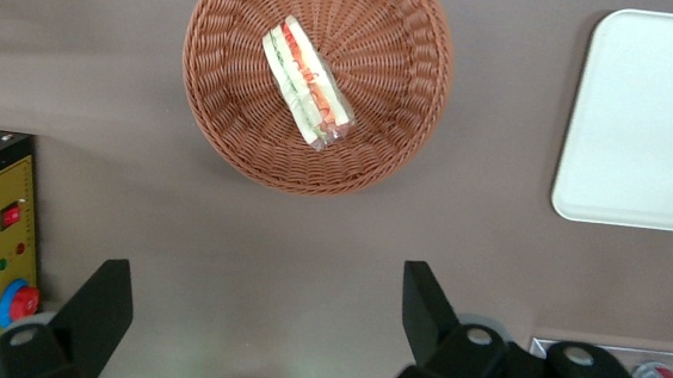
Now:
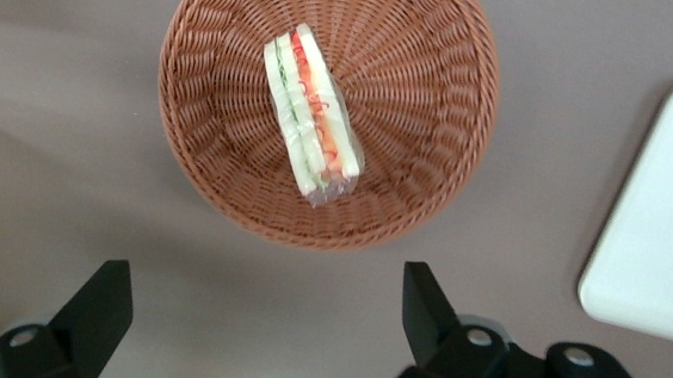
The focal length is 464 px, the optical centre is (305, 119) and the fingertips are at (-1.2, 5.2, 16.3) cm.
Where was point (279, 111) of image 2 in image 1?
[281, 85]
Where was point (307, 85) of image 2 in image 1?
[299, 62]
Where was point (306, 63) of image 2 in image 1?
[296, 46]
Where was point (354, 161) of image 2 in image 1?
[344, 112]
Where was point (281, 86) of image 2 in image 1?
[279, 66]
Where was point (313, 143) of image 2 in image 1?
[310, 104]
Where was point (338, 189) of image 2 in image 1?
[334, 135]
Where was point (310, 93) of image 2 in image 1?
[303, 67]
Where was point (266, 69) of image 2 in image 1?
[266, 56]
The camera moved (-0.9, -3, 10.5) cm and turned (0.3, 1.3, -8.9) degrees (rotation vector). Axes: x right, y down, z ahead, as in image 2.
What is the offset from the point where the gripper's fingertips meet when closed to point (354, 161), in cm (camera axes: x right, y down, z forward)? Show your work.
Same point in image 1: (344, 112)
Lens distortion: small
Without the rotation = (344, 112) rotated by (-0.3, -1.3, 8.9) degrees = (334, 120)
Disparity in y = 120 - 161 = -41 px
Pixels from centre = 120 - 119 = 1 px
Depth = (focal length * move down - pixels from centre * move ahead) / disparity = (464 * (-3) - 1 * 10.5) / (-41) = (-1392 - 10.5) / (-41) = -1402.5 / (-41) = 34.2 cm
Right of the camera = (x - centre x) * depth / focal length = (354 - 305) * 34.2 / 464 = 3.6 cm
Down from the camera = (y - centre y) * depth / focal length = (161 - 119) * 34.2 / 464 = 3.1 cm
Offset = (right, down, depth) - fingertips = (3.6, 3.1, 34.2) - (-1.2, 5.2, 16.3) = (4.8, -2.1, 17.9) cm
Would closing now pinch that exact spot? no
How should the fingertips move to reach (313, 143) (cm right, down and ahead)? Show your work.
Same point in image 1: (310, 104)
Lens distortion: small
Without the rotation = (310, 104) rotated by (-0.3, -1.3, 8.9) degrees = (302, 107)
Disparity in y = 107 - 143 = -36 px
Pixels from centre = 107 - 119 = -12 px
Depth = (focal length * move down - pixels from centre * move ahead) / disparity = (464 * (-3) - (-12) * 10.5) / (-36) = (-1392 - (-126)) / (-36) = -1266 / (-36) = 35.2 cm
Right of the camera = (x - centre x) * depth / focal length = (313 - 305) * 35.2 / 464 = 0.6 cm
Down from the camera = (y - centre y) * depth / focal length = (143 - 119) * 35.2 / 464 = 1.8 cm
Offset = (right, down, depth) - fingertips = (0.6, 1.8, 35.2) - (-1.2, 5.2, 16.3) = (1.8, -3.4, 18.9) cm
Would closing now pinch that exact spot? no
